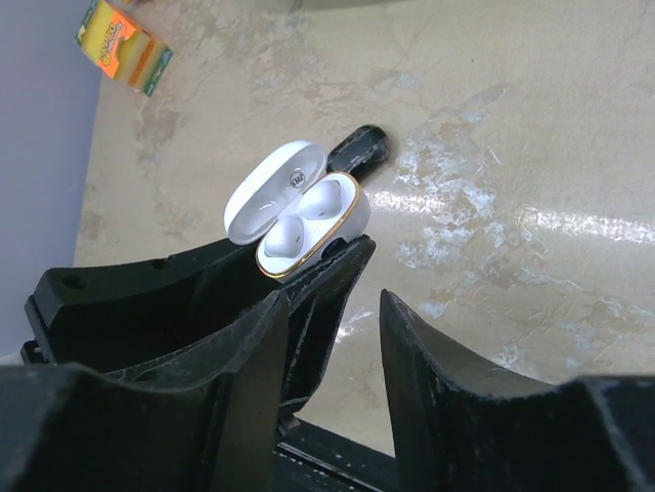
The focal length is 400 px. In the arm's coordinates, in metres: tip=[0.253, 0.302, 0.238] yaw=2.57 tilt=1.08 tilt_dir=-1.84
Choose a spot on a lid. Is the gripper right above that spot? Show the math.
Lid: pixel (297, 164)
Where the gripper would land: (462, 302)
Offset right in the image ≈ -0.014 m
Offset up in the image ≈ 0.053 m
Image right, in the arm's axes = (cos(yaw), sin(yaw)) = (cos(2.57), sin(2.57)) = (-0.841, 0.541)
Image up, in the arm's axes = (-sin(yaw), cos(yaw)) = (-0.541, -0.841)
Move = offset right × image right + offset up × image up = -0.014 × (-0.841, 0.541) + 0.053 × (-0.541, -0.841) = (-0.017, -0.052) m
Goal = tip + move = (0.253, 0.302) + (-0.017, -0.052) = (0.236, 0.250) m
Length of the move = √((-0.017)² + (-0.052)²) = 0.055 m
Lined up (within 0.02 m)? 0.055 ≥ 0.02, so no
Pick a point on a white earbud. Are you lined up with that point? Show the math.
White earbud: pixel (321, 200)
Where the gripper would land: (462, 302)
Offset right in the image ≈ -0.005 m
Offset up in the image ≈ 0.039 m
Image right, in the arm's axes = (cos(yaw), sin(yaw)) = (cos(2.57), sin(2.57)) = (-0.841, 0.541)
Image up, in the arm's axes = (-sin(yaw), cos(yaw)) = (-0.541, -0.841)
Move = offset right × image right + offset up × image up = -0.005 × (-0.841, 0.541) + 0.039 × (-0.541, -0.841) = (-0.017, -0.036) m
Goal = tip + move = (0.253, 0.302) + (-0.017, -0.036) = (0.236, 0.266) m
Length of the move = √((-0.017)² + (-0.036)²) = 0.040 m
Lined up (within 0.02 m)? 0.040 ≥ 0.02, so no
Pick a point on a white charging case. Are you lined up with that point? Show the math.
White charging case: pixel (269, 195)
Where the gripper would land: (462, 302)
Offset right in the image ≈ -0.026 m
Offset up in the image ≈ 0.042 m
Image right, in the arm's axes = (cos(yaw), sin(yaw)) = (cos(2.57), sin(2.57)) = (-0.841, 0.541)
Image up, in the arm's axes = (-sin(yaw), cos(yaw)) = (-0.541, -0.841)
Move = offset right × image right + offset up × image up = -0.026 × (-0.841, 0.541) + 0.042 × (-0.541, -0.841) = (-0.001, -0.049) m
Goal = tip + move = (0.253, 0.302) + (-0.001, -0.049) = (0.252, 0.253) m
Length of the move = √((-0.001)² + (-0.049)²) = 0.049 m
Lined up (within 0.02 m)? 0.049 ≥ 0.02, so no
